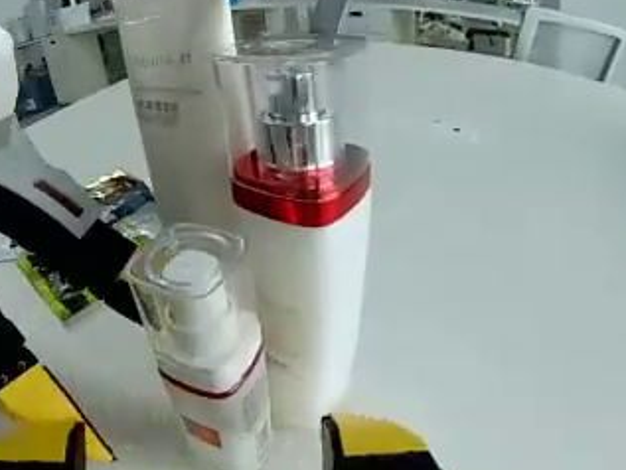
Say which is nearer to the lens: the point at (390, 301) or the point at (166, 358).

the point at (166, 358)

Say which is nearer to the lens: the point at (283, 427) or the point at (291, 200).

the point at (291, 200)

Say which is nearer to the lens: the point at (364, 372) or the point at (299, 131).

the point at (299, 131)

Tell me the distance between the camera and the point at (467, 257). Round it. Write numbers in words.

eleven inches

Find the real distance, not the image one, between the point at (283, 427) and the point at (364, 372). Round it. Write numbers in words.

two inches

